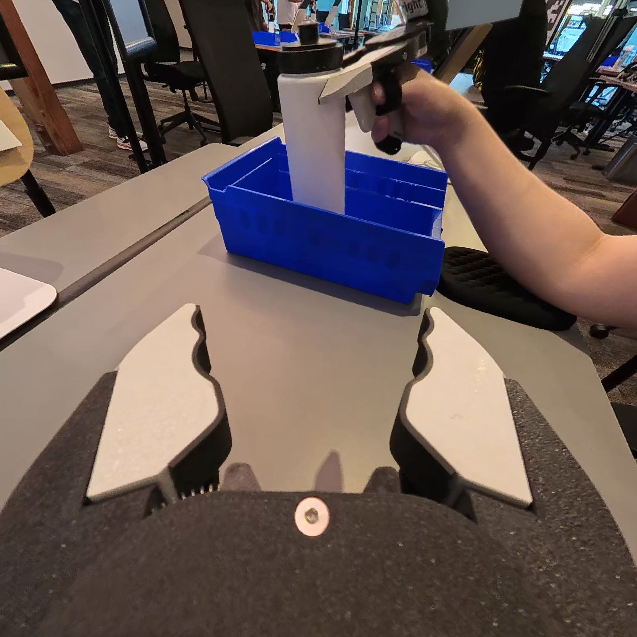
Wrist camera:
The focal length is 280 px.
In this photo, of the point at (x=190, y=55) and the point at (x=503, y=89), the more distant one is the point at (x=190, y=55).
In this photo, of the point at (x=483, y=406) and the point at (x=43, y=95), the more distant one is the point at (x=43, y=95).
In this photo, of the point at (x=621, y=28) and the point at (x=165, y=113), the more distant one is the point at (x=165, y=113).
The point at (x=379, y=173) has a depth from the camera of 0.44 m.
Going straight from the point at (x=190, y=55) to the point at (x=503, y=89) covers 5.73 m.
